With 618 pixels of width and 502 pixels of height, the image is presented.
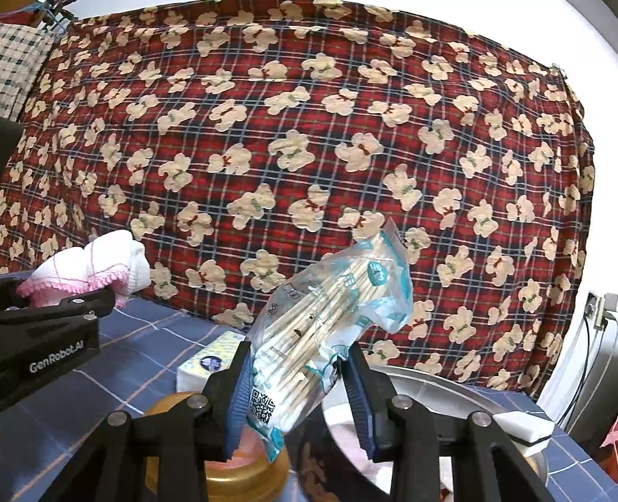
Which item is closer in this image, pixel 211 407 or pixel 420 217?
pixel 211 407

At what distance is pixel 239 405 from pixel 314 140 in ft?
1.388

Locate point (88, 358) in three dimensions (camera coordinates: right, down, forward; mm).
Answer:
(-100, 46, 87)

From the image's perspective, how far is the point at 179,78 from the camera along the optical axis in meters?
0.449

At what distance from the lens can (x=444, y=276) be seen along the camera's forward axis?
460mm

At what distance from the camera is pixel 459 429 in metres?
0.063

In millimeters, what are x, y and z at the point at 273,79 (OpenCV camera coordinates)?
(-65, -334, 453)

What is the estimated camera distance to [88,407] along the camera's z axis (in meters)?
0.160

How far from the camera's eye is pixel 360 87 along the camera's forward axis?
1.463 ft

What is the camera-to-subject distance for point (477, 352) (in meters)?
0.456

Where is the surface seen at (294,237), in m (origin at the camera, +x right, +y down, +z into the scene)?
(-0.023, -0.022, 0.446)

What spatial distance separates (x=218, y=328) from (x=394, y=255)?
397 millimetres

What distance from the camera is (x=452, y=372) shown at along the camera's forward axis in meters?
0.461

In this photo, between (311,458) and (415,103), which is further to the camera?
(415,103)

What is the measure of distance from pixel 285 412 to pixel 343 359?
3.2cm

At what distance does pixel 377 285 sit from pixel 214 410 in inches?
3.26

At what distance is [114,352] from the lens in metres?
0.262

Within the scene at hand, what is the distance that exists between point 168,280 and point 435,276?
1.601 ft

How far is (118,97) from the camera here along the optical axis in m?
0.433

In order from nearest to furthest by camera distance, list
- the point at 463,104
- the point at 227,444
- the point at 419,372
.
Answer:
1. the point at 227,444
2. the point at 419,372
3. the point at 463,104

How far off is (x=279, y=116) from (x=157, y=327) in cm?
40.3

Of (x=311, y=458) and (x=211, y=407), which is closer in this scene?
(x=211, y=407)

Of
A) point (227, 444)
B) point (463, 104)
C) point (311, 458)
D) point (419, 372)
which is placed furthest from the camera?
point (463, 104)
